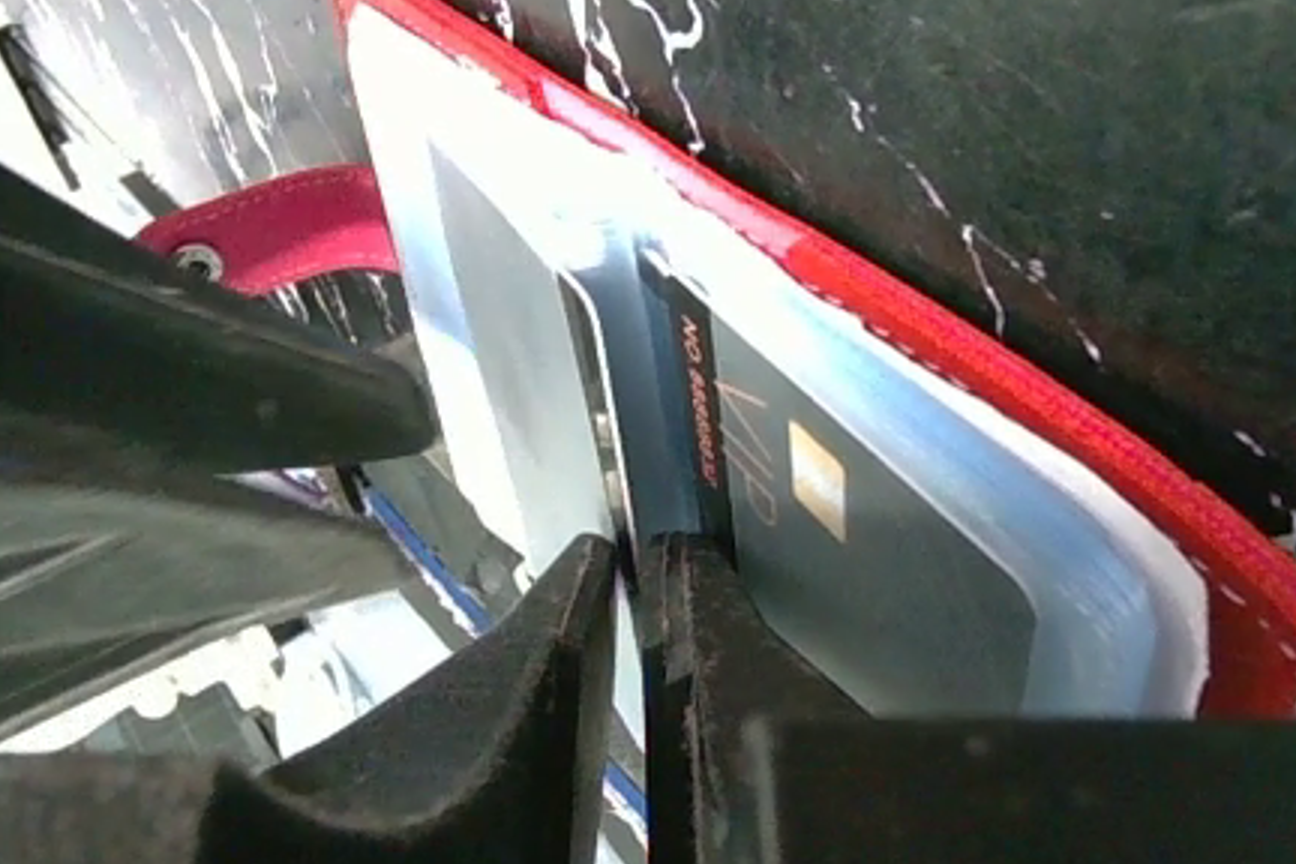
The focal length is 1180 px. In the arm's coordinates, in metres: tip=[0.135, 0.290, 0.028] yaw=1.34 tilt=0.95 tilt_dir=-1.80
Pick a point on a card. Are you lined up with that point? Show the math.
Card: pixel (790, 505)
Where the gripper would land if lowered vertically: (631, 552)
Offset right in the image ~ 0.019 m
Offset up in the image ~ 0.027 m
Image right, in the arm's axes = (cos(yaw), sin(yaw)) = (cos(1.34), sin(1.34)) = (0.229, 0.973)
Image up, in the arm's axes = (-sin(yaw), cos(yaw)) = (-0.973, 0.229)
Move = offset right * image right + offset up * image up = 0.019 * (0.229, 0.973) + 0.027 * (-0.973, 0.229) = (-0.022, 0.025) m
Goal = tip + move = (0.135, 0.290) + (-0.022, 0.025) = (0.113, 0.315) m
Distance to move = sqrt((-0.022)**2 + 0.025**2) = 0.033 m
Lined up (within 0.02 m)? 0.033 >= 0.02, so no
